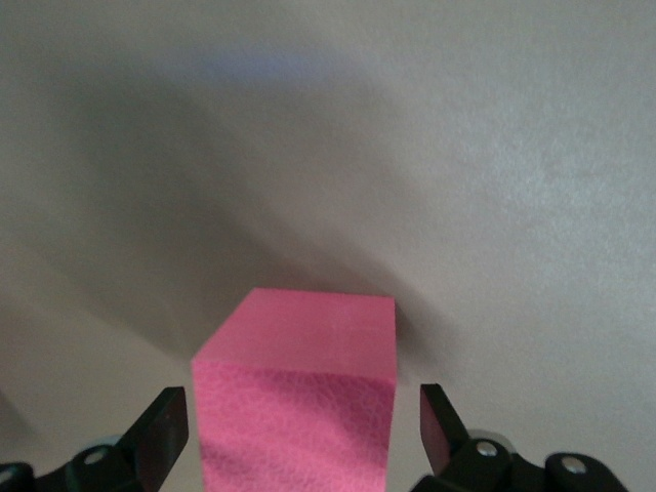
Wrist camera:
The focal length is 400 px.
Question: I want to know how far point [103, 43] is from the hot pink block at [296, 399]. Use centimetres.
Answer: Around 15.0 centimetres, point to point.

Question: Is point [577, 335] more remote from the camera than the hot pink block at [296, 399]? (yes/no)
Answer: Yes.

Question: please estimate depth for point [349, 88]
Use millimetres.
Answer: Looks like 145 millimetres.

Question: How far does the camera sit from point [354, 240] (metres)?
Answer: Looks like 0.161 metres.

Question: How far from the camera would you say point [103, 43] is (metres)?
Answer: Approximately 0.152 metres.

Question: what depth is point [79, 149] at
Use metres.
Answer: The depth is 0.165 metres.

